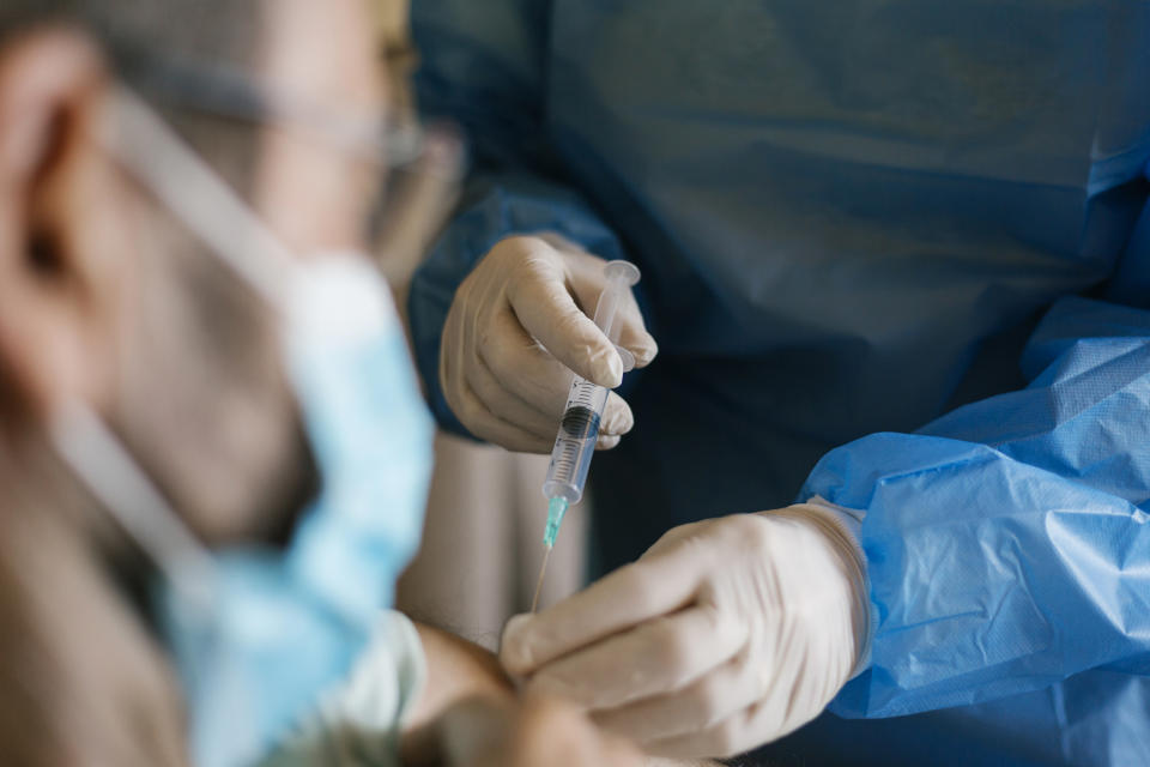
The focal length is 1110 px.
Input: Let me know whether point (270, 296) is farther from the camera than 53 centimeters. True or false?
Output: False.
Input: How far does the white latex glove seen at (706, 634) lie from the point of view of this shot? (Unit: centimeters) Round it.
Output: Maybe 39 centimeters.
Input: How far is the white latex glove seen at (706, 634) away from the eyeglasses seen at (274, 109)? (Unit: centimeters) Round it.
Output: Roughly 23 centimeters.
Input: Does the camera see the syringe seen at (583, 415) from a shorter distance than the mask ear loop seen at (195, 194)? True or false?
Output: False.
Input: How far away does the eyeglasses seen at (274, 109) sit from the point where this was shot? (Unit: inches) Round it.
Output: About 11 inches.
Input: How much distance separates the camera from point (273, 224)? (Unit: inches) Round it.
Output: Maybe 11 inches.
